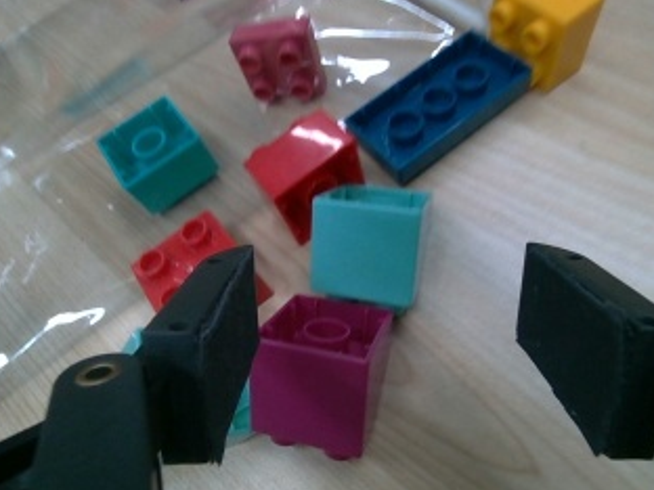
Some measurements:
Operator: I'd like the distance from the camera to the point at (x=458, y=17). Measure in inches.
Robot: 7.5 in.
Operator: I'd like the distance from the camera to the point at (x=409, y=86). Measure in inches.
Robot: 6.7 in.
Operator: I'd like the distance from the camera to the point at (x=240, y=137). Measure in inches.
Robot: 7.5 in.
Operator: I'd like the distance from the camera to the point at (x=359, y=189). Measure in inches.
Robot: 6.1 in.
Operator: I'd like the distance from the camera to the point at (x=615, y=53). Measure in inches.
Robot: 6.7 in.
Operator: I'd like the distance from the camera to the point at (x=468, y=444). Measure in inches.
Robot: 4.9 in.
